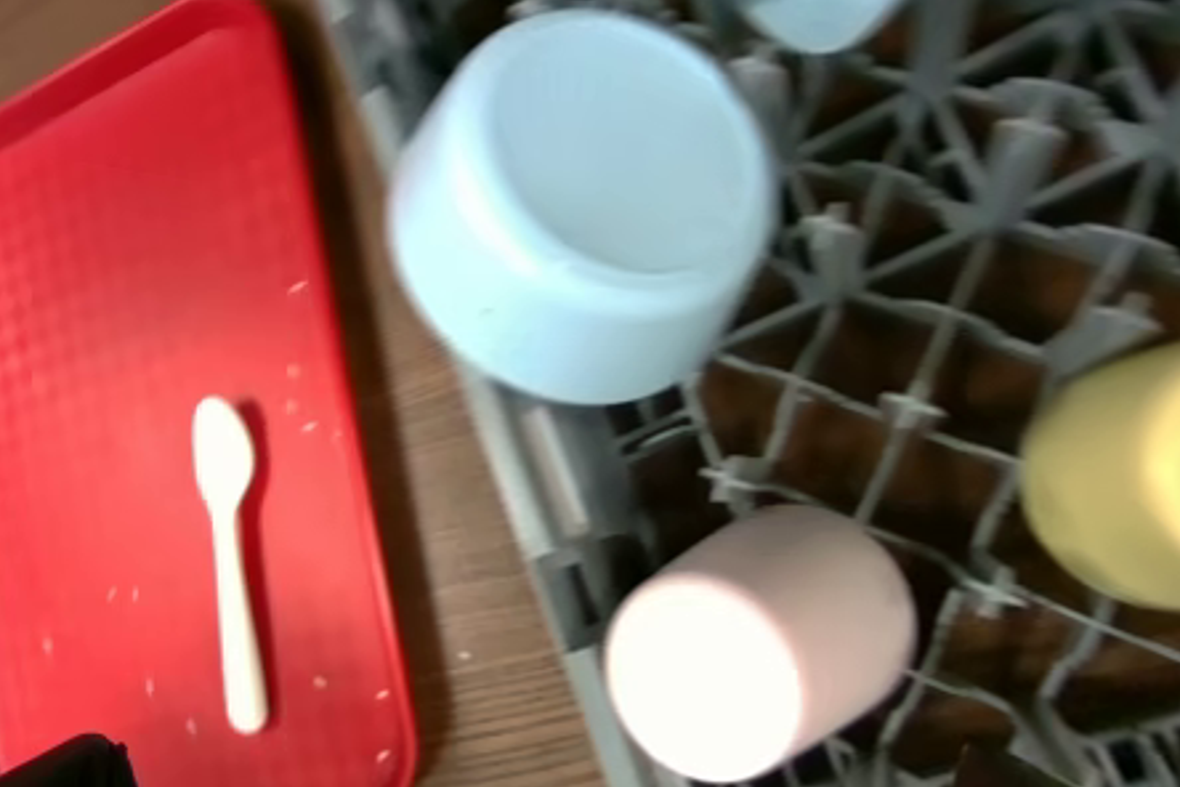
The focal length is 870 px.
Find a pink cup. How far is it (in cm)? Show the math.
Location: (764, 636)
Endpoints: (701, 544), (815, 739)
Size in the image = sqrt((815 - 701)^2 + (739 - 544)^2) = 226 px
Real size: about 6.0 cm
Distance from the camera = focal length * real size / size in the image = 870 * 6.0 / 226 = 23.1 cm
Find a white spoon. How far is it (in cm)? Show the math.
Location: (227, 458)
Endpoints: (218, 398), (251, 732)
Size in the image = sqrt((251 - 218)^2 + (732 - 398)^2) = 336 px
Real size: about 15.8 cm
Distance from the camera = focal length * real size / size in the image = 870 * 15.8 / 336 = 40.9 cm
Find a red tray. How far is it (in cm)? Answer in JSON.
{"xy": [102, 259], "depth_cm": 45.5}
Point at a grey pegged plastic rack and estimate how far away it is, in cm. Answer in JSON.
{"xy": [1088, 184], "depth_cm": 27.6}
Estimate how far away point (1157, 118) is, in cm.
25.8
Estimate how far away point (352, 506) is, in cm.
39.3
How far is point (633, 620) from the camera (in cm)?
23.6
